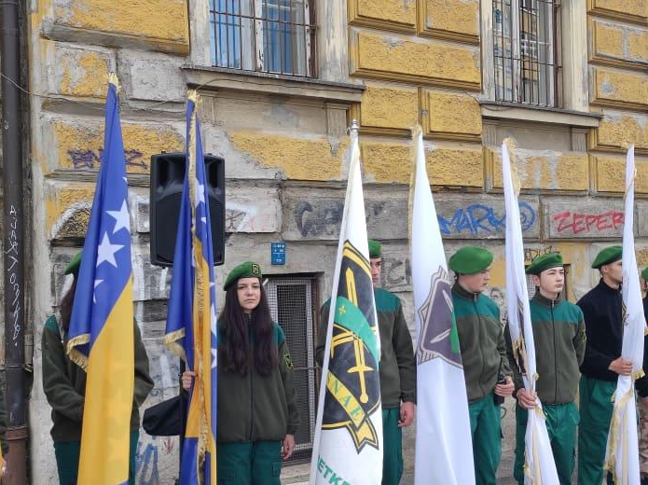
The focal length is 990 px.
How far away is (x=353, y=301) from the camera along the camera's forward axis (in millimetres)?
5006

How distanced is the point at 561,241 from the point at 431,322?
199 inches

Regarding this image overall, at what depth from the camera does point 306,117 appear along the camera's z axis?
8284 mm

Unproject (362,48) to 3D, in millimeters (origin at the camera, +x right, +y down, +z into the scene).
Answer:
(328, -1672, 8586)

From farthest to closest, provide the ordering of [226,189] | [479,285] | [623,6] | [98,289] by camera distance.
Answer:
[623,6] → [226,189] → [479,285] → [98,289]

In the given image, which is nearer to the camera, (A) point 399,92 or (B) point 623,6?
(A) point 399,92

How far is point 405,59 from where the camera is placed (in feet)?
29.2

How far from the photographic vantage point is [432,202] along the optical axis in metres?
5.49

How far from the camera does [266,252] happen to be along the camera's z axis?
7.88 m

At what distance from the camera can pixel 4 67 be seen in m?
6.71

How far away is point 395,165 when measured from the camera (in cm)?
874

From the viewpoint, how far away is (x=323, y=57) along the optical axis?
8437mm

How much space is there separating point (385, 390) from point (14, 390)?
8.78ft

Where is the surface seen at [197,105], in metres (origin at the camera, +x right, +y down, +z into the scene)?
(-0.62, -0.67, 4.84)

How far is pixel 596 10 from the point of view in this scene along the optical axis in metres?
10.6

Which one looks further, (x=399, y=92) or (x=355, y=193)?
(x=399, y=92)

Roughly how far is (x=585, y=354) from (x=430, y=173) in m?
2.87

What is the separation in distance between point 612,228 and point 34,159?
6.35 m

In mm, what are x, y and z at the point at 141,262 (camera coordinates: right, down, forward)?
(-1329, 146, 7172)

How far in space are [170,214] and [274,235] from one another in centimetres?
206

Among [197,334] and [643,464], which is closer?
[197,334]

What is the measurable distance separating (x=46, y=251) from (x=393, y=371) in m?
2.66

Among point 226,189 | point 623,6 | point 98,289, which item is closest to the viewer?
point 98,289
